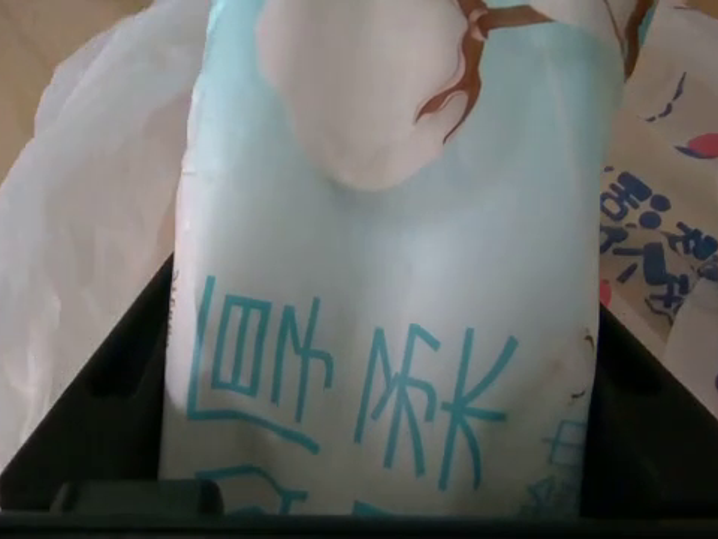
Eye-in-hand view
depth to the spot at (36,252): 12.3 cm
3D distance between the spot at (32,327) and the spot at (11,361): 1.0 cm
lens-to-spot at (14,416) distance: 10.8 cm
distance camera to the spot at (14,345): 11.4 cm
